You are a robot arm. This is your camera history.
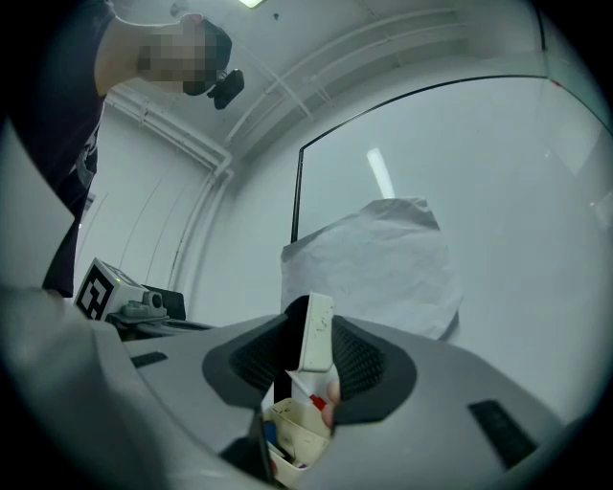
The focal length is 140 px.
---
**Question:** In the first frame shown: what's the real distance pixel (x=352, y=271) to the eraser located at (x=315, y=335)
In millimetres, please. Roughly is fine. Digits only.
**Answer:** 137

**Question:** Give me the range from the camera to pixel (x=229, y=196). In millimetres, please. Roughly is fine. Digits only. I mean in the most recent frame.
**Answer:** 2051

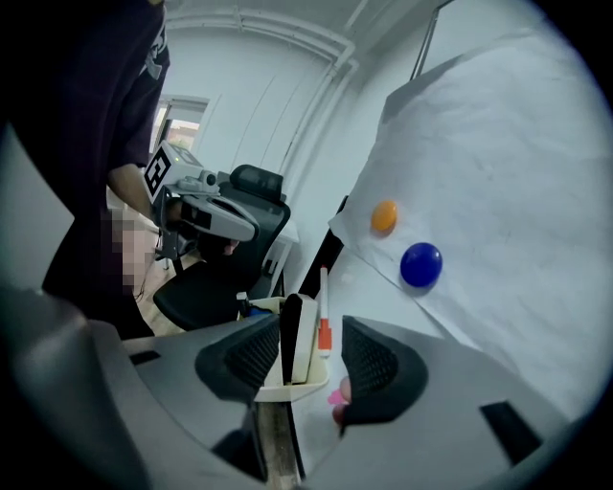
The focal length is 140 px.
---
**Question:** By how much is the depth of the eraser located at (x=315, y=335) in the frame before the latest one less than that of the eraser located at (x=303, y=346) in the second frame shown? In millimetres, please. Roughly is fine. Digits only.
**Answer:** 47

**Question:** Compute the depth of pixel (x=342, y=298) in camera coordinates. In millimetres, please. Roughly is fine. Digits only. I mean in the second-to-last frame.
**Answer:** 217

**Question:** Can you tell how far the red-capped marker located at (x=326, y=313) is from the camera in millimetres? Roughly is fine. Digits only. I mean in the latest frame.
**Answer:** 168

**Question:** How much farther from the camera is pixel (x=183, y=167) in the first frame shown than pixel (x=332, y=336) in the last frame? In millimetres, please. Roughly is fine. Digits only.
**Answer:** 1348

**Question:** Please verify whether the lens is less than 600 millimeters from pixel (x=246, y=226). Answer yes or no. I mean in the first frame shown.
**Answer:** no

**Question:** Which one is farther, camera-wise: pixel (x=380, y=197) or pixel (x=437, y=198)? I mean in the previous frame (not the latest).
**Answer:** pixel (x=380, y=197)

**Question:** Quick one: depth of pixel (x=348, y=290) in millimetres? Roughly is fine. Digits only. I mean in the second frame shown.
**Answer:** 150

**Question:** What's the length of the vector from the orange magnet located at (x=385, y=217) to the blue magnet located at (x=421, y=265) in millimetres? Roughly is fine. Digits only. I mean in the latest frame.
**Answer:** 56

